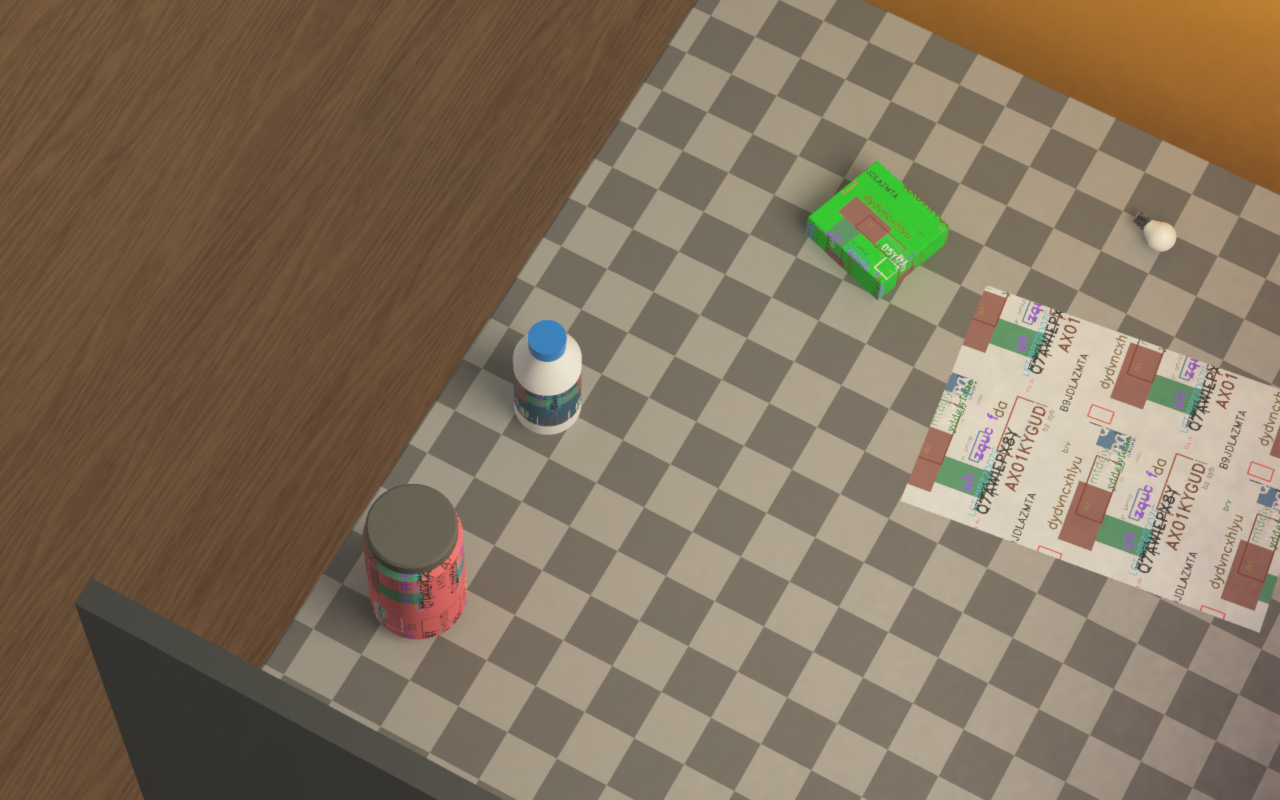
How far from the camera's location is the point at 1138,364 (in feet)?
8.384

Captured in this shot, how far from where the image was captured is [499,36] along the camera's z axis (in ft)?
12.205

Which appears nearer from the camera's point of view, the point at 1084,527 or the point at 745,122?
the point at 1084,527

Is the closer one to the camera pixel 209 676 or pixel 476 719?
pixel 209 676

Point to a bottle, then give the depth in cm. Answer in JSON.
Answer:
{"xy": [547, 379], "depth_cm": 243.8}

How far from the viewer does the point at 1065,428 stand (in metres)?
2.528

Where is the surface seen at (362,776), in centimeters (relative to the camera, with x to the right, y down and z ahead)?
(-17.5, 23.8, 199.0)

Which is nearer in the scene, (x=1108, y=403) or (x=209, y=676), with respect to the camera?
(x=209, y=676)

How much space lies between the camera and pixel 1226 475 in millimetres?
2513

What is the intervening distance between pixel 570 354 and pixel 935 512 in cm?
31.7

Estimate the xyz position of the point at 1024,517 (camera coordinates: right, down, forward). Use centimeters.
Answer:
(30.4, 9.3, 249.2)

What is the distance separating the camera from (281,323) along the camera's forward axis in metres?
3.543

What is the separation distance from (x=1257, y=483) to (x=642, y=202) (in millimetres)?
551

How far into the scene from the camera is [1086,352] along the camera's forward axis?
2.559 meters

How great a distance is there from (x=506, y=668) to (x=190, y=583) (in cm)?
104.7

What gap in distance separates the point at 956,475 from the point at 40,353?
137.3cm

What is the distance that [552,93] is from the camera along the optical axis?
3687mm

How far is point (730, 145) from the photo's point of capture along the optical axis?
8.657 ft
